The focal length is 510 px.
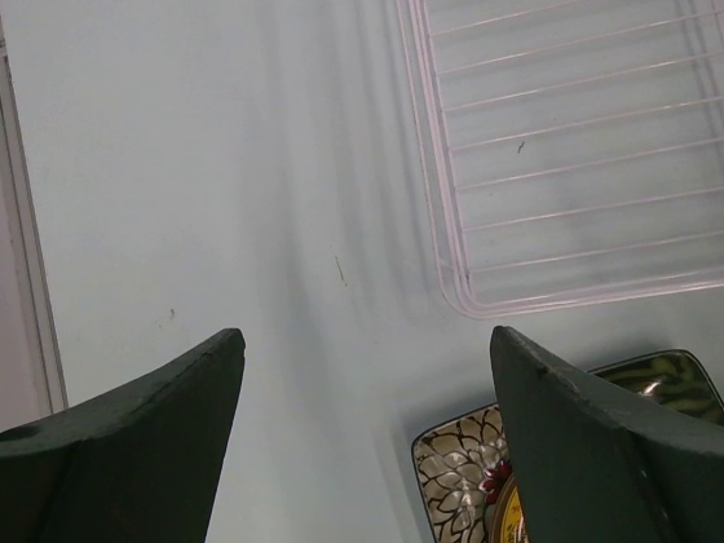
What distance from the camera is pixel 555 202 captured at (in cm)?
34.9

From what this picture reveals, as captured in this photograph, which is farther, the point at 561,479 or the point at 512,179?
the point at 512,179

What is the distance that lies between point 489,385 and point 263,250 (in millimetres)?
192

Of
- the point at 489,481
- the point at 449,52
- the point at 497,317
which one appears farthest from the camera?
the point at 449,52

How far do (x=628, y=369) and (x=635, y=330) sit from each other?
34 millimetres

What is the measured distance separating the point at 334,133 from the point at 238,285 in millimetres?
137

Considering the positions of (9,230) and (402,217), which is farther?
(9,230)

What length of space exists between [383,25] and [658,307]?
28.8cm

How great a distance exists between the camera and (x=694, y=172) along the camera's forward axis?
333 mm

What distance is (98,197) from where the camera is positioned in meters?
0.425

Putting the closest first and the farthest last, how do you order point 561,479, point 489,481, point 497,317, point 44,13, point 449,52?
point 561,479, point 489,481, point 497,317, point 449,52, point 44,13

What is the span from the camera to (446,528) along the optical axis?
31.1cm

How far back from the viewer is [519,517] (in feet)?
0.999

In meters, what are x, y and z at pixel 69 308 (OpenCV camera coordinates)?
(-0.240, 0.030, 0.416)

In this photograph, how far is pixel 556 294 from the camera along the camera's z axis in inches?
13.44

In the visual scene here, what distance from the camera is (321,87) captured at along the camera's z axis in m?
0.396

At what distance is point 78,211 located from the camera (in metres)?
0.427

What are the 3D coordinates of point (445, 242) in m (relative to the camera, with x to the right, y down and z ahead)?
(0.059, -0.022, 0.361)

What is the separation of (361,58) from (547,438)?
35.3 centimetres

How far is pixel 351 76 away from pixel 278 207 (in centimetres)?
11.6

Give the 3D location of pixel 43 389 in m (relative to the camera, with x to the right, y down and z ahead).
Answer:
(-0.273, 0.101, 0.433)

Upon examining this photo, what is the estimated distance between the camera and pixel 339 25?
1.312ft
